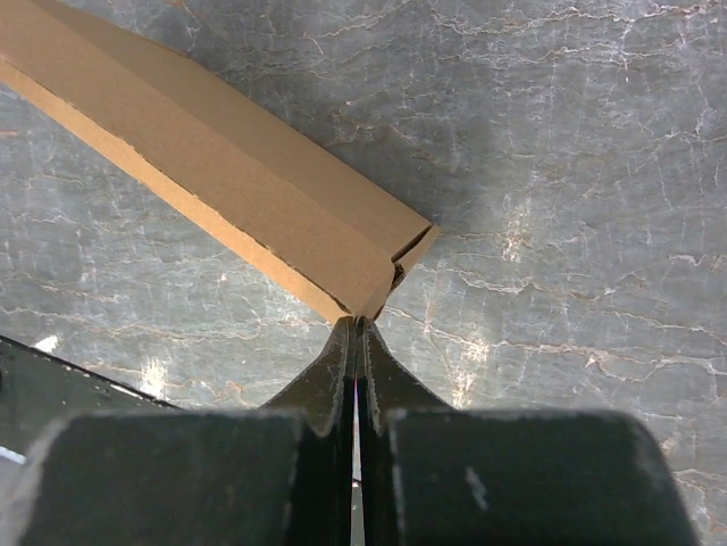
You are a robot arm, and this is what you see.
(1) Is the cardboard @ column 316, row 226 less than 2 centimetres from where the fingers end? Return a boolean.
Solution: false
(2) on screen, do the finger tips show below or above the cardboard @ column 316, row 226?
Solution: below
